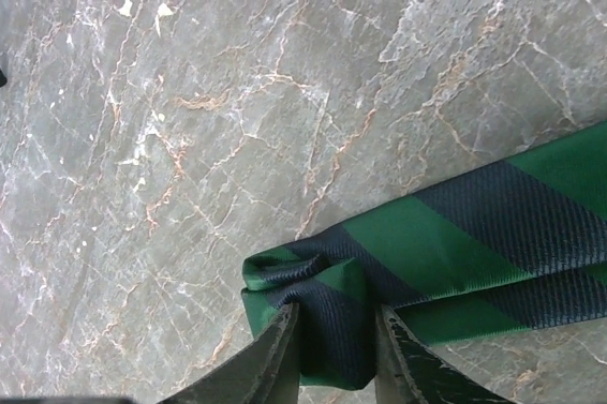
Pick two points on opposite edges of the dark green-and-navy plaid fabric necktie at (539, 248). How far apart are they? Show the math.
Real size: about 4.6 cm
Edges: (509, 158), (564, 323)
Size in pixels = sqrt((564 - 509)^2 + (323 - 158)^2) = 174 px
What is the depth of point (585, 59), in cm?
11.6
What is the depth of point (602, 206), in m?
0.109
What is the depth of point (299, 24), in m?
0.157
